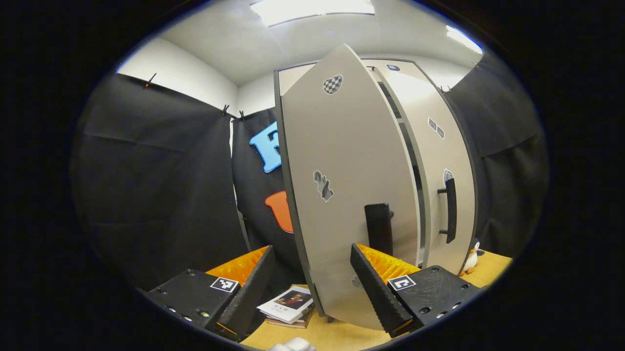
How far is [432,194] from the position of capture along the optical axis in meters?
0.190

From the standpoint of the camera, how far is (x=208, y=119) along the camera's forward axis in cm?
73.8

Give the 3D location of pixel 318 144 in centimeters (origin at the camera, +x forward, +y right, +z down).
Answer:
(28.2, 1.2, -6.9)

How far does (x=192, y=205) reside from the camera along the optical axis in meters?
0.593

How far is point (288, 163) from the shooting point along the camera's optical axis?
346 millimetres

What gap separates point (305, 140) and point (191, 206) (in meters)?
0.687

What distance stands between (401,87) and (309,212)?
341 mm

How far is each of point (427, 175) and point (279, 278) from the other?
1.118m

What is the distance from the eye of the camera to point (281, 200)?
91.3 cm

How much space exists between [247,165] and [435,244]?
40.67 inches

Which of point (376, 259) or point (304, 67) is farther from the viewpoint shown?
point (304, 67)

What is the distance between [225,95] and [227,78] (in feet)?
1.155

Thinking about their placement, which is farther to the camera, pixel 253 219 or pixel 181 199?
pixel 253 219

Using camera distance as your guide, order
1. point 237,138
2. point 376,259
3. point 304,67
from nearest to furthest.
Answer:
point 376,259 → point 304,67 → point 237,138

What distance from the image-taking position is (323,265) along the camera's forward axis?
27.8 centimetres

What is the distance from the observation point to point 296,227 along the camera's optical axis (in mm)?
328

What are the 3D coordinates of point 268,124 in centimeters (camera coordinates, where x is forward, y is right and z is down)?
(98.1, -29.3, -40.7)

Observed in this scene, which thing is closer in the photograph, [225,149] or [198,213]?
[198,213]

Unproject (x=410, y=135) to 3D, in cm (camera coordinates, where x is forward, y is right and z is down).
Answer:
(20.6, 15.9, -7.6)

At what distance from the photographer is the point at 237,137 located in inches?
39.10

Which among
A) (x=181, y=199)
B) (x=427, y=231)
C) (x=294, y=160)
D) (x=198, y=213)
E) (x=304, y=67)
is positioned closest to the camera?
(x=427, y=231)

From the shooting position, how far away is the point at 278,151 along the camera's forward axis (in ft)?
3.145

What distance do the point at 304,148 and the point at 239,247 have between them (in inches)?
34.92
